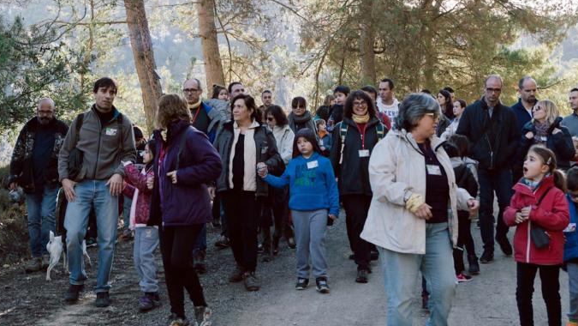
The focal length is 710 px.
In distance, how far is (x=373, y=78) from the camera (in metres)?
19.0

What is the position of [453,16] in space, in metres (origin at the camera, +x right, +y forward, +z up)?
(4.60, 19.59, 4.09)

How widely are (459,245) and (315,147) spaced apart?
200cm

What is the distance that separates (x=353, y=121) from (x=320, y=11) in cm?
1222

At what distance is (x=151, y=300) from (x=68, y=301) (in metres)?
1.02

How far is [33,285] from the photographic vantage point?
8.86m

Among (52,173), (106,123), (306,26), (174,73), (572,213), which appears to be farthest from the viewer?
(174,73)

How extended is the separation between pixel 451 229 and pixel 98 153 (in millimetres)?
3953

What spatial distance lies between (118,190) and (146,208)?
381 mm

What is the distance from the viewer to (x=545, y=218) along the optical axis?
213 inches

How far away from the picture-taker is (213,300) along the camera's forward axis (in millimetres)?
7715

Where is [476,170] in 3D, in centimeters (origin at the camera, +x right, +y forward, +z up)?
(226, 847, -9)

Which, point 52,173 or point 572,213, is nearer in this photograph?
point 572,213

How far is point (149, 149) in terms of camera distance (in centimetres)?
712

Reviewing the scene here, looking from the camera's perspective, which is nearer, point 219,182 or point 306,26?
point 219,182

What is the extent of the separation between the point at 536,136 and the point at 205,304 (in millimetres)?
4470

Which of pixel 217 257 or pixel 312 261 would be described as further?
pixel 217 257

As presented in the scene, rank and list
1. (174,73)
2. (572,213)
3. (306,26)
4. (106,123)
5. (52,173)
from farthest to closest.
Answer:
1. (174,73)
2. (306,26)
3. (52,173)
4. (106,123)
5. (572,213)

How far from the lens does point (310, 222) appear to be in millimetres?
7972

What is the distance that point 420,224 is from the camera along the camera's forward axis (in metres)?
5.15

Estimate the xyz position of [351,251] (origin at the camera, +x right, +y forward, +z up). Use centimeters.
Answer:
(89, 1002, -125)

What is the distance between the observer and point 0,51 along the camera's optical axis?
8.10m

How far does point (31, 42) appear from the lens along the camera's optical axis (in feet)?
29.4
